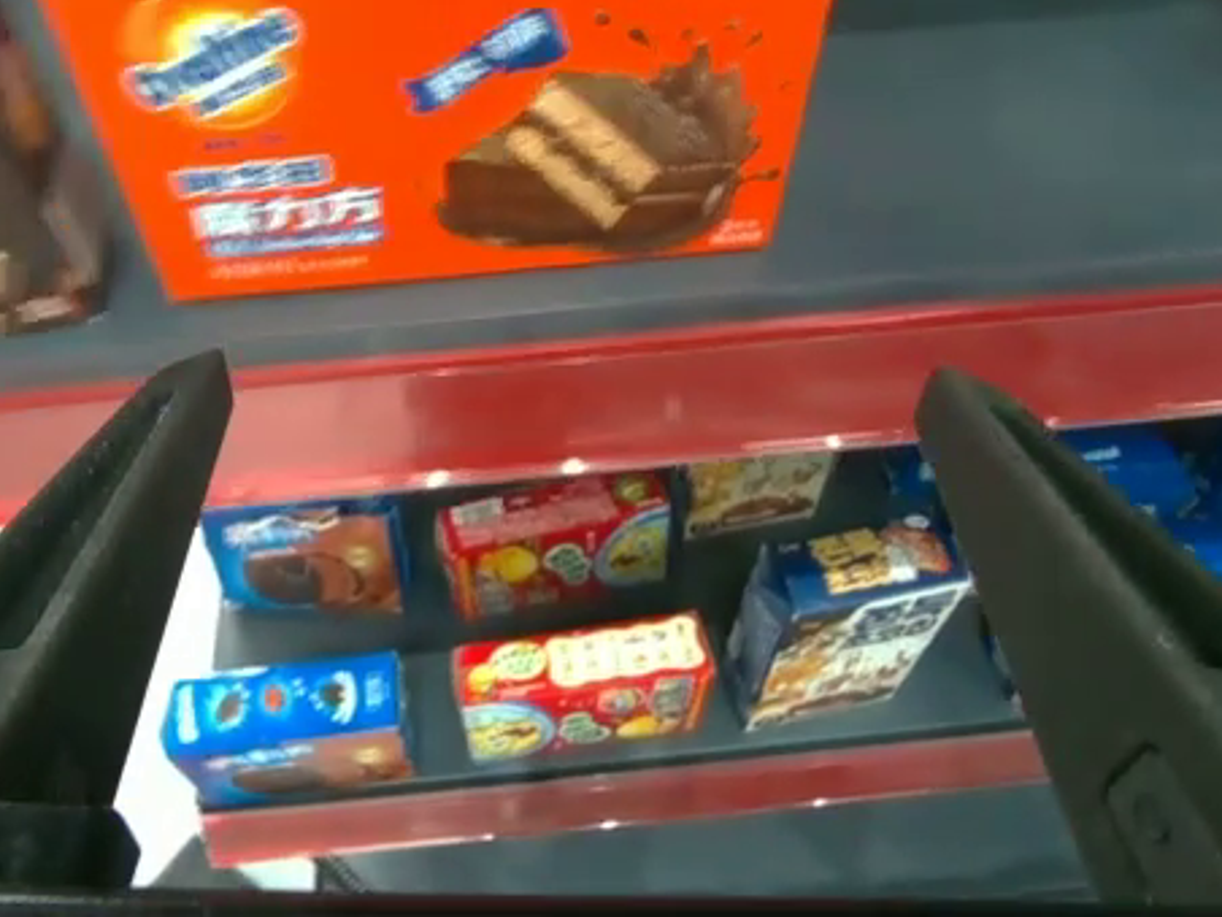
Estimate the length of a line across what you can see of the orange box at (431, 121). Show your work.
Actual size: about 12.2 cm
Opposite edges: (95, 121), (798, 121)
Apparent size = 798 - 95 = 703 px
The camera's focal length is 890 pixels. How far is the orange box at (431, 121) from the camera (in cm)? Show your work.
Distance = focal length * actual size / apparent size = 890 * 12.2 / 703 = 15.4 cm
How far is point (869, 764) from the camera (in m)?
0.463
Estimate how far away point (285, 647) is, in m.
0.506
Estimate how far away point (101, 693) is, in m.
0.088
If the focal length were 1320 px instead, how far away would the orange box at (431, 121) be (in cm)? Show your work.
Distance = focal length * actual size / apparent size = 1320 * 12.2 / 703 = 22.9 cm
